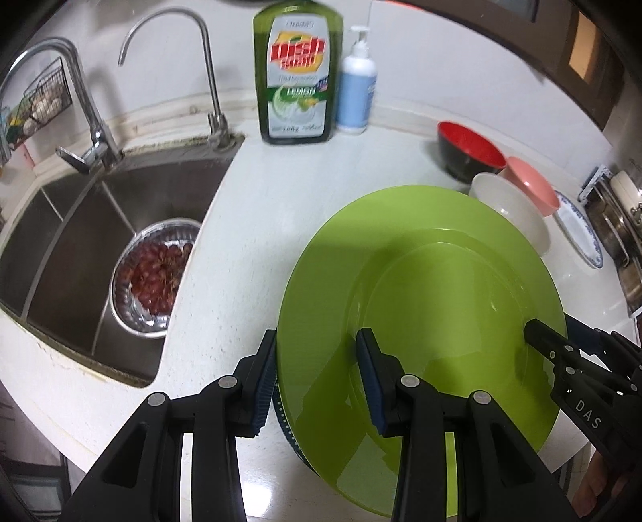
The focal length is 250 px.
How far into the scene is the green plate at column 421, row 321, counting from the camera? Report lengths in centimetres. 12.6 cm.
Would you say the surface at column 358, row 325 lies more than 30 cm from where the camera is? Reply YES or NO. NO.
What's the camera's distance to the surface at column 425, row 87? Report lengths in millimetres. 298 mm.
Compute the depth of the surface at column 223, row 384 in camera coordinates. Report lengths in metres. 0.072 m.
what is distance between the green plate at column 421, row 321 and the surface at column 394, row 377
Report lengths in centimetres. 5.9 cm.
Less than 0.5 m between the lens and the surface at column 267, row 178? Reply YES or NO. YES.
